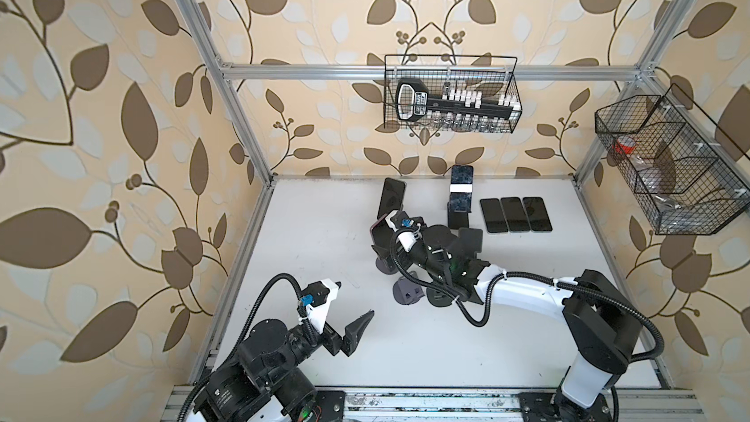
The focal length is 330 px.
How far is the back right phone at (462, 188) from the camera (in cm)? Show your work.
Physical size ~ 15.4 cm
Endpoints: (460, 213), (463, 164)
Apparent size = sqrt((463 - 460)**2 + (213 - 164)**2) = 49 px
Depth = focal length * physical size / apparent size = 330 * 15.4 / 49 = 103.7 cm
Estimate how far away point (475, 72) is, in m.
0.920
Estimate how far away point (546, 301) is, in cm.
50.9
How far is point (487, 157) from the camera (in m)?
1.189
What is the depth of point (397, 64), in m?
0.935
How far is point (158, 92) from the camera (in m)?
0.746
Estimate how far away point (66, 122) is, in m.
0.541
